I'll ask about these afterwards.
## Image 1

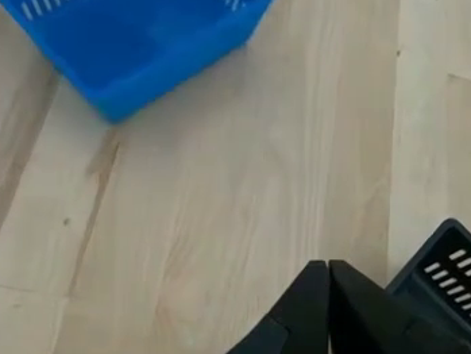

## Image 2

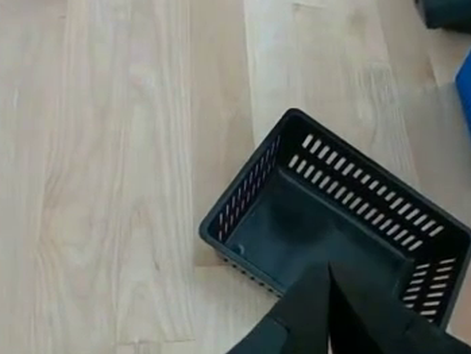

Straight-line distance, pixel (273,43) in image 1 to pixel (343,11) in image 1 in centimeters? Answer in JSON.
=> {"estimate_cm": 7.5}
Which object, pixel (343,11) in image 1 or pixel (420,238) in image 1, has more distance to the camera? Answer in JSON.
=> {"estimate": "pixel (343,11) in image 1"}
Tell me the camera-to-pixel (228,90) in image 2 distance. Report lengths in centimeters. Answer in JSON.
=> {"estimate_cm": 35.4}
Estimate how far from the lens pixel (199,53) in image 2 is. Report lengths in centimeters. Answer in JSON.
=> {"estimate_cm": 36.2}
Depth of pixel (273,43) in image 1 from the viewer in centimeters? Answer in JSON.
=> {"estimate_cm": 34.0}
